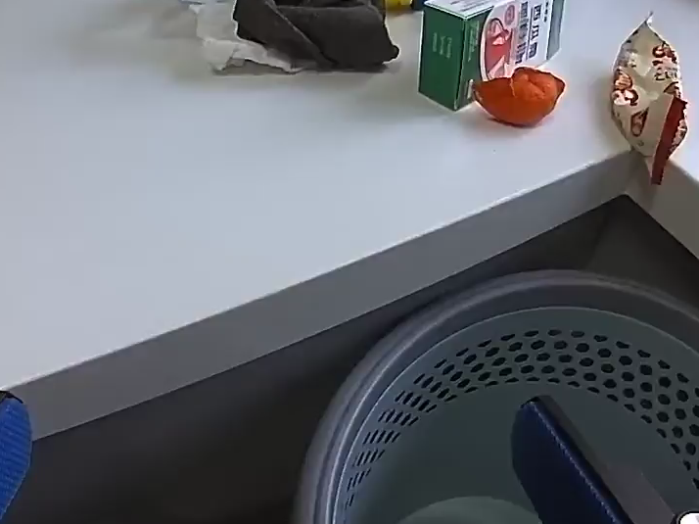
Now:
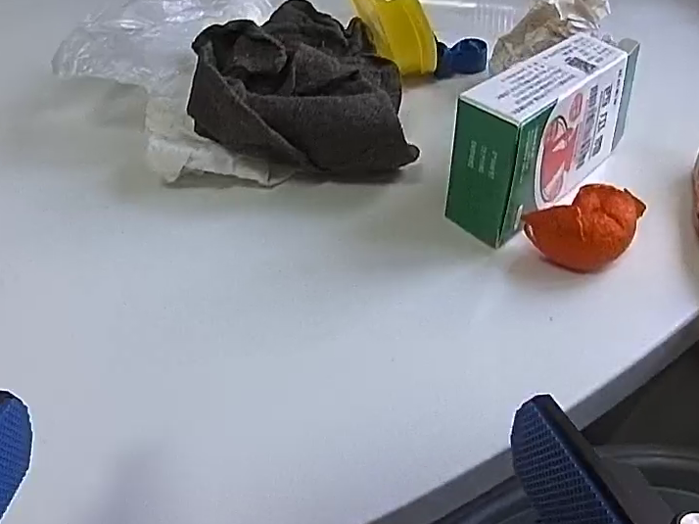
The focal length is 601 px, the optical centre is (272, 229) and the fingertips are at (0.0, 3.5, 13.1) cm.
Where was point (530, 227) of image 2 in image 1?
[479, 94]
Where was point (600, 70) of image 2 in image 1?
out of view
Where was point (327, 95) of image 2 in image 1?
[334, 7]
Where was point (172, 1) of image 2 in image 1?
out of view
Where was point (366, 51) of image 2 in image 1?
out of view
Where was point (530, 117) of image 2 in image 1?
[472, 14]
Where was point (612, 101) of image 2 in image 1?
[542, 17]
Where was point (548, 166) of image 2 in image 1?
[491, 54]
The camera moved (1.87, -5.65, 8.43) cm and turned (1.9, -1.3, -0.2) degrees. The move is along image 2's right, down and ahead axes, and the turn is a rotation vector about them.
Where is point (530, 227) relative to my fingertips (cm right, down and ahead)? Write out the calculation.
Match in image 1: (479, 94)
Lens distortion: too large to triangulate
Estimated depth ≈ 19.4 cm
Right of the camera ≈ 8.9 cm
Down from the camera ≈ -0.1 cm
From the fingertips = (right, down, depth) - fingertips = (8.9, -0.1, 19.4) - (0.0, 3.5, 13.1) = (8.9, -3.6, 6.3) cm
Between the fingers? no
